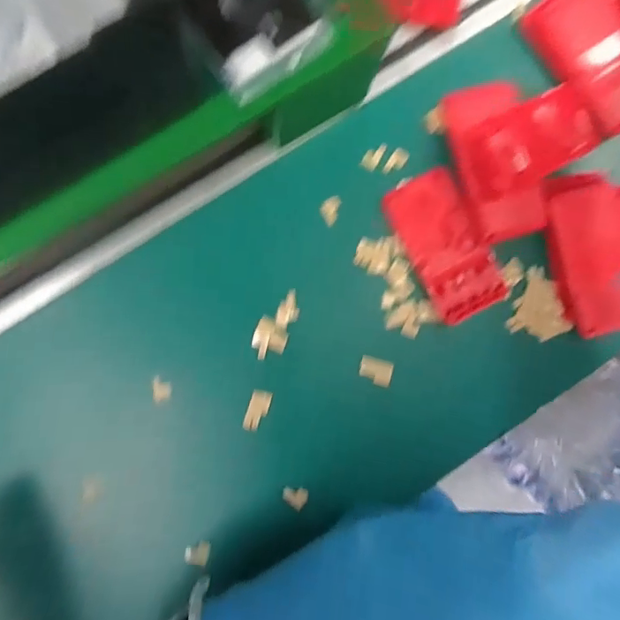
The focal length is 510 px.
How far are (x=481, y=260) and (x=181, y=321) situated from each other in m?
0.284

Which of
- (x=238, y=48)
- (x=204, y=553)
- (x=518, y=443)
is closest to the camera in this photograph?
(x=238, y=48)

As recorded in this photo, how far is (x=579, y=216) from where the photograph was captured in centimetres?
42.9

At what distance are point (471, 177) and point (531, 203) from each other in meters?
0.054

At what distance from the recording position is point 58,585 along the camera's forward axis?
432 millimetres

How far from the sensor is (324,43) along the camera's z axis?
32.2 centimetres

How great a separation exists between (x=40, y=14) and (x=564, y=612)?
359 mm

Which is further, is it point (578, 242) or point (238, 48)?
point (578, 242)

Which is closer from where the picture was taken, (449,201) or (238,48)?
(238,48)

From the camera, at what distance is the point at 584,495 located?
1.971ft

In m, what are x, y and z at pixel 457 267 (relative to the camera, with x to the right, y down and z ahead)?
(0.123, -0.036, 0.428)

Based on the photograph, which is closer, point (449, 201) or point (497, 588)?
point (497, 588)

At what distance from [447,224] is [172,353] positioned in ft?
0.939

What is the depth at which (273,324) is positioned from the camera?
0.426m

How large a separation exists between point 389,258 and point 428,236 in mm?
37

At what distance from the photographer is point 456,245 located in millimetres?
427

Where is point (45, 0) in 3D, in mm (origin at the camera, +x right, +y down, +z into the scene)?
(-124, -145, 238)

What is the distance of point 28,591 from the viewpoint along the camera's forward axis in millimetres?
419

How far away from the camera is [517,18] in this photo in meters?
0.444

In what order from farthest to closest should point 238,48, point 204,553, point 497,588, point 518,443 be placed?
point 518,443 > point 204,553 > point 238,48 > point 497,588

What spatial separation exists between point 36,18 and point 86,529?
1.314 ft

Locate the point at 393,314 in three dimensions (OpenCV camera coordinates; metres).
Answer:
(0.070, 0.004, 0.430)

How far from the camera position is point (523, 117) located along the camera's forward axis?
1.355 ft
